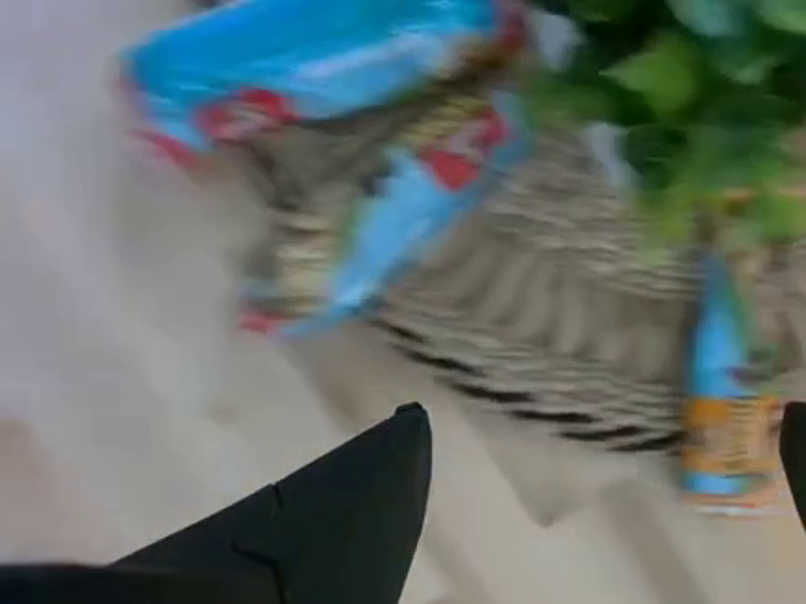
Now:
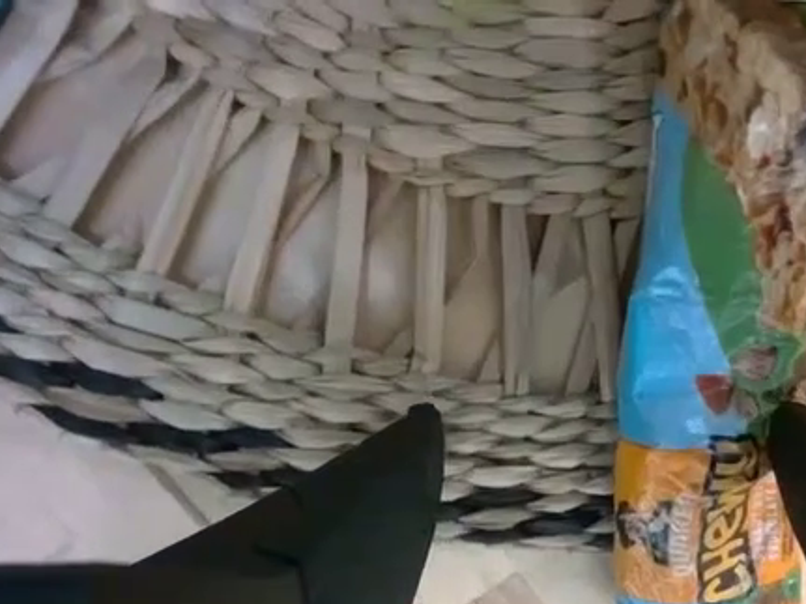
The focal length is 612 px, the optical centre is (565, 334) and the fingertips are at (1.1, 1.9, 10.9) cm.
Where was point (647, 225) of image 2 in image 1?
[704, 304]
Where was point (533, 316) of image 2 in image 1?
[647, 342]
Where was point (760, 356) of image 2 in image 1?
[754, 357]
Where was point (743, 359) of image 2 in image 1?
[747, 360]
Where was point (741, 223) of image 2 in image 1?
[744, 306]
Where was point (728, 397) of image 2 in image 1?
[739, 378]
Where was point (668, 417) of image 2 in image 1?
[713, 386]
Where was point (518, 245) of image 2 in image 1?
[640, 311]
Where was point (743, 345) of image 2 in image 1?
[748, 353]
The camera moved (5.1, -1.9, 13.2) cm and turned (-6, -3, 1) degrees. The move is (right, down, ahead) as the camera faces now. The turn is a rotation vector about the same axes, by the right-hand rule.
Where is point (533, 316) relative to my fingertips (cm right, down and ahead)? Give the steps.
In image 1: (647, 342)
Lens distortion: small
Without the rotation = (647, 342) rotated by (6, 3, -1) degrees = (680, 276)
Disparity in x = 680 - 533 = 147 px
Pixels from centre = 680 - 565 = 115 px
Depth = (focal length * move right - pixels from centre * move ahead) / disparity = (612 * 5.1 - 115 * 13.2) / 147 = (3121.2 - 1518) / 147 = 1603.2 / 147 = 10.9 cm
Right of the camera = (x - centre x) * depth / focal length = (533 - 565) * 10.9 / 612 = -0.6 cm
Down from the camera = (y - centre y) * depth / focal length = (316 - 334) * 10.9 / 612 = -0.3 cm
Offset = (right, down, depth) - fingertips = (-0.6, -0.3, 10.9) - (1.1, 1.9, 10.9) = (-1.7, -2.2, 0.0) cm
Between the fingers? no
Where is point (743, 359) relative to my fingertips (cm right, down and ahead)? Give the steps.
In image 1: (747, 360)
Lens distortion: small
Without the rotation = (747, 360) rotated by (6, 3, -1) degrees = (783, 292)
Disparity in y = 292 - 359 = -67 px
Pixels from centre = 292 - 334 = -42 px
Depth = (focal length * move down - pixels from centre * move ahead) / disparity = (612 * (-1.9) - (-42) * 13.2) / (-67) = (-1162.8 - (-554.4)) / (-67) = -608.4 / (-67) = 9.1 cm
Right of the camera = (x - centre x) * depth / focal length = (743 - 565) * 9.1 / 612 = 2.6 cm
Down from the camera = (y - centre y) * depth / focal length = (359 - 334) * 9.1 / 612 = 0.4 cm
Offset = (right, down, depth) - fingertips = (2.6, 0.4, 9.1) - (1.1, 1.9, 10.9) = (1.5, -1.5, -1.8) cm
Between the fingers? no
